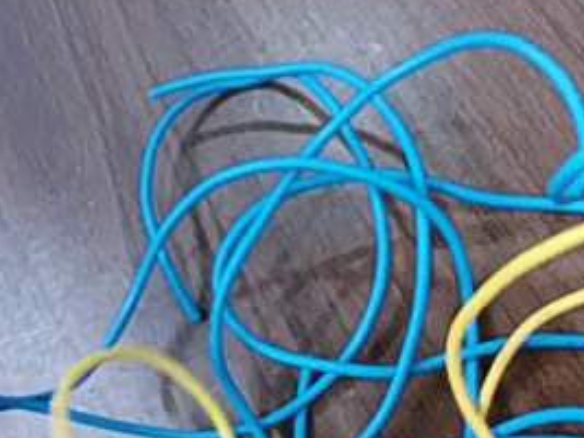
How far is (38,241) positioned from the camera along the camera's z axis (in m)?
0.15

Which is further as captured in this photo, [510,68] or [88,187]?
[88,187]

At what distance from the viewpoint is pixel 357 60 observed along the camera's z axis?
13.8 cm

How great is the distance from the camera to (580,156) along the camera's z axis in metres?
0.11

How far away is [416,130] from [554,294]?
1.50 inches

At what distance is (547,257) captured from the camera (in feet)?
0.36

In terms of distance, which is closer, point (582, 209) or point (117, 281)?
point (582, 209)

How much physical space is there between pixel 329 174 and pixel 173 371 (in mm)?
45

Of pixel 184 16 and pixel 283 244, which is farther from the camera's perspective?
pixel 184 16

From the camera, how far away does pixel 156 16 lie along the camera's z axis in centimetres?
15.8

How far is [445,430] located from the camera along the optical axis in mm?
112

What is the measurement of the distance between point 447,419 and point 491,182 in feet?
0.13

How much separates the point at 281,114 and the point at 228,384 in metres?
0.05

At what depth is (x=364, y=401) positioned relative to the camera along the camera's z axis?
0.12 meters

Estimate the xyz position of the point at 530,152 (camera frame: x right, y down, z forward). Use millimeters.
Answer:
(41, -11, 122)

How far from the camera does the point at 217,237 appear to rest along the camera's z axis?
0.448ft

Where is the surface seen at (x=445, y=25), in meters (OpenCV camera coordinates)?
(0.029, -0.036, 0.134)

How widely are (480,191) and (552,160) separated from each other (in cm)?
1.3

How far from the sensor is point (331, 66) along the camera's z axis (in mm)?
138

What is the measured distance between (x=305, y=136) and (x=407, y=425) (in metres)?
0.06

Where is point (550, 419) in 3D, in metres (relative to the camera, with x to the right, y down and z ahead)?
(0.039, 0.030, 0.105)
